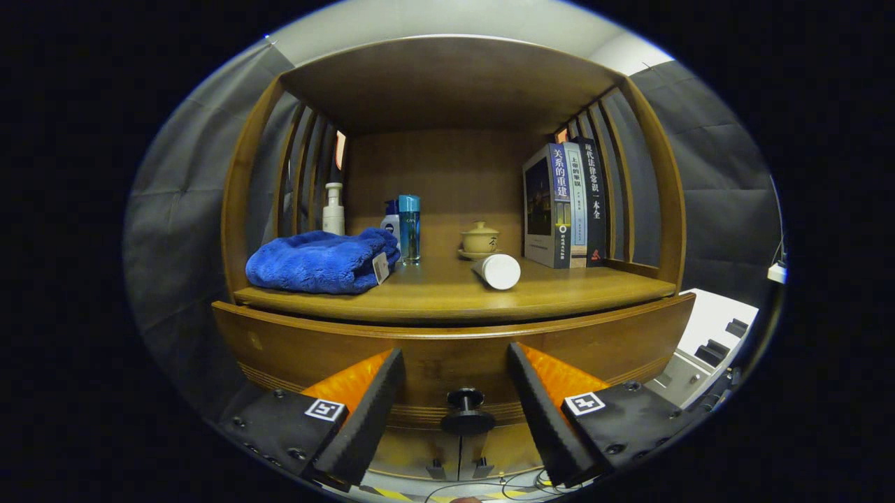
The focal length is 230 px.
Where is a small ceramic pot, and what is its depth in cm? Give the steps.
Pixel: (480, 238)
Edge pixels: (462, 236), (497, 236)
Apparent size = 497 - 462 = 35 px
True size ~ 7.0 cm
Distance from the camera = focal length * true size / apparent size = 230 * 7.0 / 35 = 46.0 cm
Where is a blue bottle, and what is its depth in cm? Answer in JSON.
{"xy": [408, 201], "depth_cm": 41.5}
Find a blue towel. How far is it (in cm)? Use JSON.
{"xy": [315, 263], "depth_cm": 20.0}
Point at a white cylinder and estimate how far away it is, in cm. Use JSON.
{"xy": [498, 270], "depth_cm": 23.5}
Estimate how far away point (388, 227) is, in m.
0.458
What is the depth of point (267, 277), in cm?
19.6
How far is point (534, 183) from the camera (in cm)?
42.7
